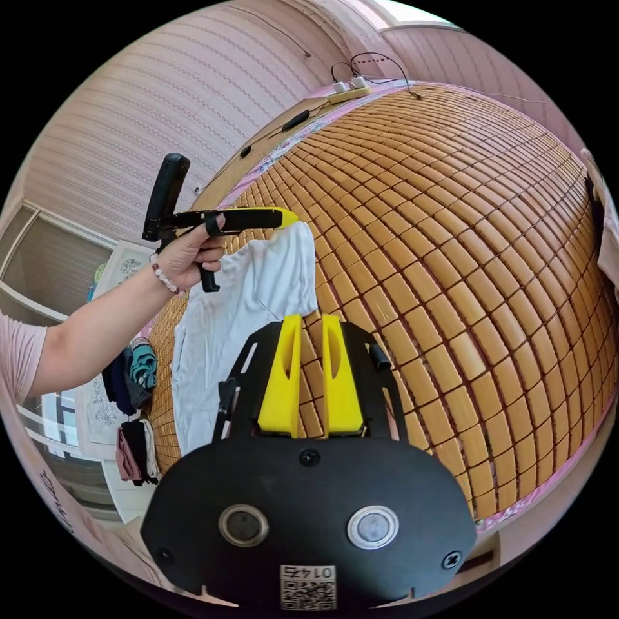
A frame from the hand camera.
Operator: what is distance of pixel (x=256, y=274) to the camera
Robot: 11.5 inches
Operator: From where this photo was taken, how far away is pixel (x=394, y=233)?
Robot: 7.0 inches
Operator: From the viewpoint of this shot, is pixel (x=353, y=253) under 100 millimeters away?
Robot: no
